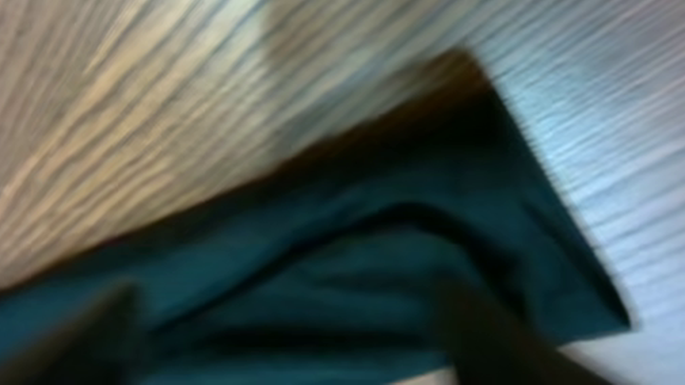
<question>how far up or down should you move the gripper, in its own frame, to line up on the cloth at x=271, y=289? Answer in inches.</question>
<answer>It's 3.2 inches down.</answer>
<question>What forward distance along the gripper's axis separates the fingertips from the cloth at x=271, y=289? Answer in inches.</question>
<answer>Still 3.6 inches.</answer>
